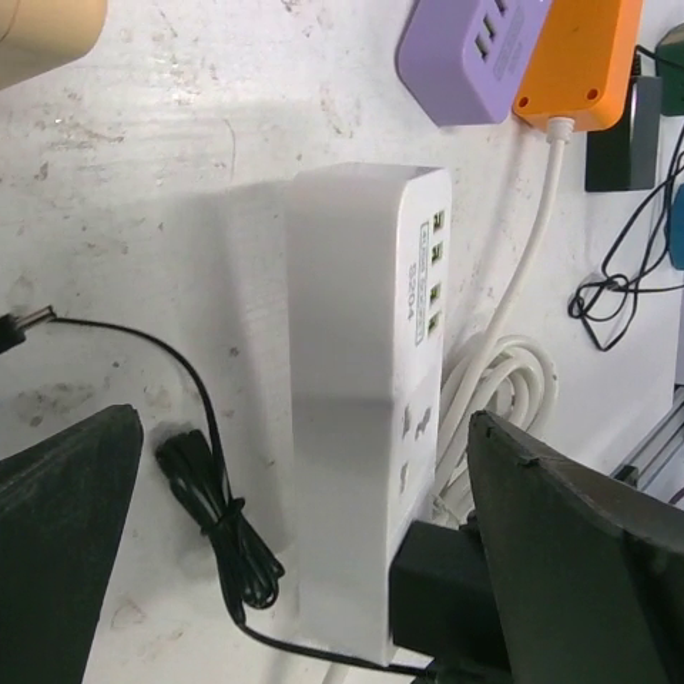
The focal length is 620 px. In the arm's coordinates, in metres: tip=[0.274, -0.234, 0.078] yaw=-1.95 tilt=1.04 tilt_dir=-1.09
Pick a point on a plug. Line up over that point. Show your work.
Plug: at (470, 36)
Where the gripper would land: (146, 376)
Offset right in the image ≈ 0.126 m
Offset up in the image ≈ 0.122 m
Image right, in the arm's axes = (cos(yaw), sin(yaw)) = (cos(-1.95), sin(-1.95)) = (-0.370, -0.929)
Image up, in the arm's axes = (-sin(yaw), cos(yaw)) = (0.929, -0.370)
Move = offset right × image right + offset up × image up = 0.126 × (-0.370, -0.929) + 0.122 × (0.929, -0.370) = (0.067, -0.162) m
Goal = tip + move = (0.274, -0.234) + (0.067, -0.162) = (0.341, -0.396) m
Distance to move = √(0.067² + (-0.162)²) = 0.175 m
Lined up to begin with (within 0.02 m)? 0.175 ≥ 0.02, so no
